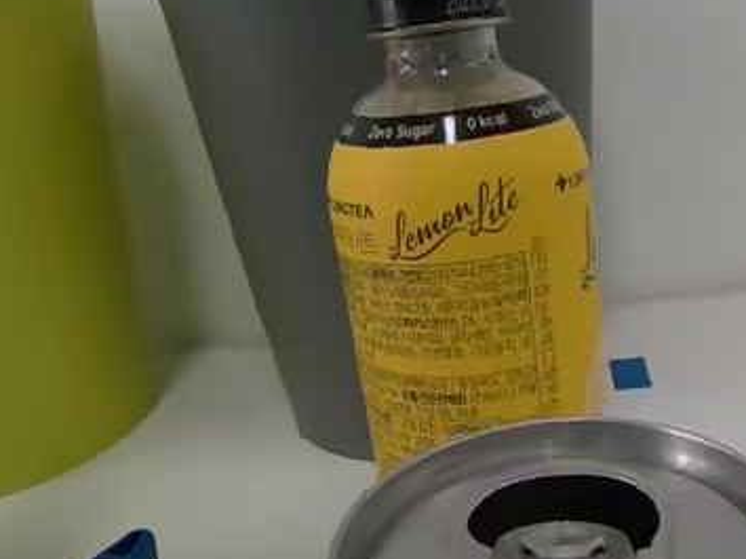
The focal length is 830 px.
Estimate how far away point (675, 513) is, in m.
0.10
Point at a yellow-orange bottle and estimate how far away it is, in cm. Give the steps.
Pixel: (462, 216)
Endpoints: (331, 208), (585, 160)
Size in pixels = √((585 − 331)² + (208 − 160)²) = 258 px
Real size ≈ 5.9 cm
Distance from the camera = focal length × real size / size in pixels = 830 × 5.9 / 258 = 19.0 cm
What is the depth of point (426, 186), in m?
0.17
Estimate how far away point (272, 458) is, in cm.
39.7
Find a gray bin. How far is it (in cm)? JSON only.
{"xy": [268, 43], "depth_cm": 30.7}
